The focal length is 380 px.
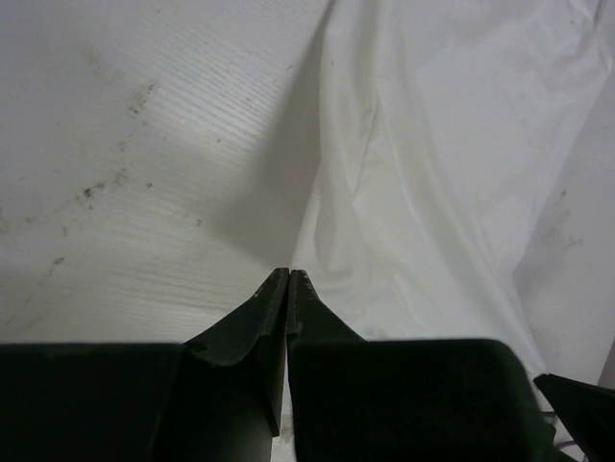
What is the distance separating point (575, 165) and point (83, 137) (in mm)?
474

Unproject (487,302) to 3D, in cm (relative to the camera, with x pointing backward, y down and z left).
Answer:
(-36.3, 6.5, -18.3)

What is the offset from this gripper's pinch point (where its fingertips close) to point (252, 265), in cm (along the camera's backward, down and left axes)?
(-7.3, 0.0, 2.4)

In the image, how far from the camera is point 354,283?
0.264 meters

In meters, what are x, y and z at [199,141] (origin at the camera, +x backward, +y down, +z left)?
(-0.190, -0.048, 0.051)

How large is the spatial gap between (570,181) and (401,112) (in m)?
0.283

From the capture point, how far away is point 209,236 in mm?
204

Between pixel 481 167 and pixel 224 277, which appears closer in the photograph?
pixel 224 277

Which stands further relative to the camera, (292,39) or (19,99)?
(292,39)

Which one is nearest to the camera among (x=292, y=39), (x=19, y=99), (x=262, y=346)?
(x=262, y=346)

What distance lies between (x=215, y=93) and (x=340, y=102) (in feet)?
0.261

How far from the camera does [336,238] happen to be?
249mm

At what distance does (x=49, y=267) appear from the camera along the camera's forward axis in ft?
0.546

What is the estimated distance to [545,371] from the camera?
1.600ft

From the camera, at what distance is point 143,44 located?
0.167 m

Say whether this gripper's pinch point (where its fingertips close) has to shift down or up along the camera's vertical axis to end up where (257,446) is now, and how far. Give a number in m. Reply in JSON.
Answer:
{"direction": "down", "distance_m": 0.025}

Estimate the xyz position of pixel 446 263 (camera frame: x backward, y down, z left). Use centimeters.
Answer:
(-31.9, 2.3, -12.5)

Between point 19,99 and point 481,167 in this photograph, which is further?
point 481,167

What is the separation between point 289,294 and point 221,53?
13.4 centimetres

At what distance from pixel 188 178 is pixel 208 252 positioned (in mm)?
42

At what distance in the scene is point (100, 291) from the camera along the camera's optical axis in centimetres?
18.0

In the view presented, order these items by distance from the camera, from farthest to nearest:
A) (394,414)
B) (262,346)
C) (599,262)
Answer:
(599,262), (262,346), (394,414)

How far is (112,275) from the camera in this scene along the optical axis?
0.182 metres

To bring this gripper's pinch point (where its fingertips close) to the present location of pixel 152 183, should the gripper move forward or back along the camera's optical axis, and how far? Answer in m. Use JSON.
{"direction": "forward", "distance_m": 0.033}

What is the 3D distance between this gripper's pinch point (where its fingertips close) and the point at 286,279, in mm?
18

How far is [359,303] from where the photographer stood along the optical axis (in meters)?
0.271

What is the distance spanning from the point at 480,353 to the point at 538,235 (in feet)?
1.454
